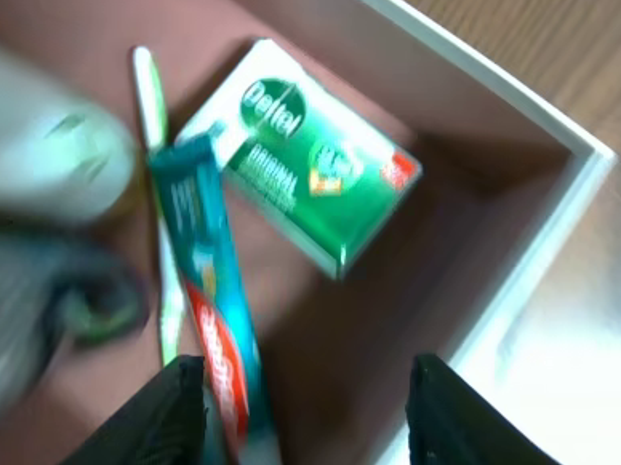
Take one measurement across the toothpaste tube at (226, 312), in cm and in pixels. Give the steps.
Actual size ≈ 2.1 cm
Endpoints: (196, 320), (247, 307)
Apparent size = √((247 - 196)² + (320 - 307)²) = 53 px
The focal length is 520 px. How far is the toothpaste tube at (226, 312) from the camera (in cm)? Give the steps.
Distance from the camera = focal length · actual size / apparent size = 520 · 2.1 / 53 = 20.6 cm
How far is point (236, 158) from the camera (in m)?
0.218
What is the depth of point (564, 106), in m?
0.236
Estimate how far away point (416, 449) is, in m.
0.090
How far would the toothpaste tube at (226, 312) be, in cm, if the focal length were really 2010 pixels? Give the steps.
Distance from the camera = focal length · actual size / apparent size = 2010 · 2.1 / 53 = 79.6 cm
